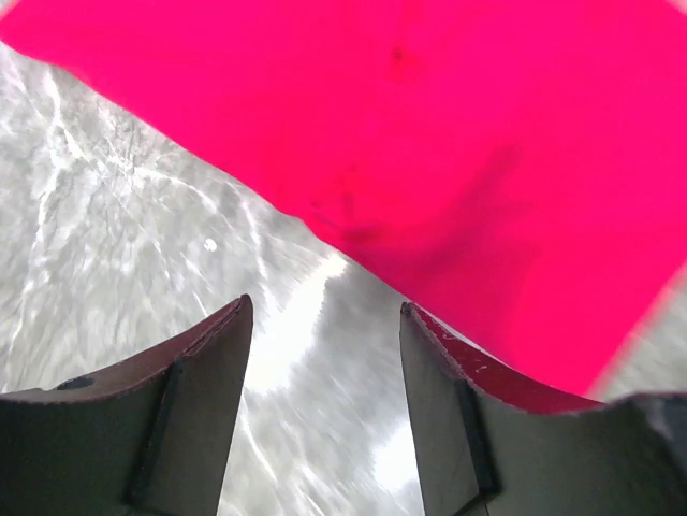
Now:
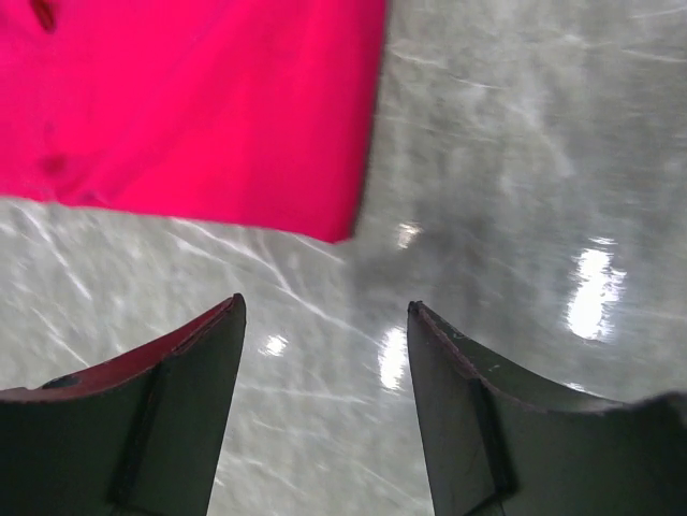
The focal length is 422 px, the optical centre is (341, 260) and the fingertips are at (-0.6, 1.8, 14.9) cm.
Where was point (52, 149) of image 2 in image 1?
[340, 189]
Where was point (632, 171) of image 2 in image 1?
out of view
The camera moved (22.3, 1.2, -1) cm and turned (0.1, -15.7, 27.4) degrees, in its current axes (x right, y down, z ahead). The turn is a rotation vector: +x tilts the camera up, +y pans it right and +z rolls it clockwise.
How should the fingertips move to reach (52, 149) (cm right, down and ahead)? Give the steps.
In image 1: (340, 189)
Lens distortion: small
With the camera's turn undone = (340, 189) rotated by (-0.1, 15.7, -27.4) degrees = (420, 169)
Parallax in x = 420 − 52 = 368 px
Pixels from centre = 420 − 341 = 79 px
Depth = (focal length × move right − pixels from centre × move ahead) / parallax = (422 × 22.3 − 79 × (-1)) / 368 = (9410.6 − (-79)) / 368 = 9489.6 / 368 = 25.8 cm
Right of the camera ≈ -18.0 cm
Down from the camera ≈ -6.9 cm
Offset = (right, down, depth) − fingertips = (-18.0, -6.9, 25.8) − (-0.6, 1.8, 14.9) = (-17.4, -8.7, 10.9) cm
Between the fingers? no
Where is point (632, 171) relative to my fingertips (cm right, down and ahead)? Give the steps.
In image 1: out of view, so can't triangulate
Depth by eye ≈ 17.2 cm
Right of the camera ≈ 12.0 cm
Down from the camera ≈ -3.7 cm
Offset = (right, down, depth) − fingertips = (12.0, -3.7, 17.2) − (-0.6, 1.8, 14.9) = (12.6, -5.5, 2.3) cm
Between the fingers? no
